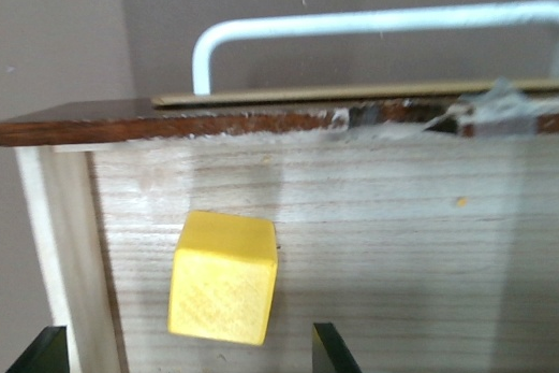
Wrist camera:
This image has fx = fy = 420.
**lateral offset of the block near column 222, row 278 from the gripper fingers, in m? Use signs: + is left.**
-0.013

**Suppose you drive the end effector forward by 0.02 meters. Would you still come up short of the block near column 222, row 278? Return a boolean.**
true

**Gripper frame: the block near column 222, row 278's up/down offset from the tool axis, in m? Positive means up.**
+0.005

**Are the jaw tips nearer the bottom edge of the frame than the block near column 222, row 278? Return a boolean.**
true

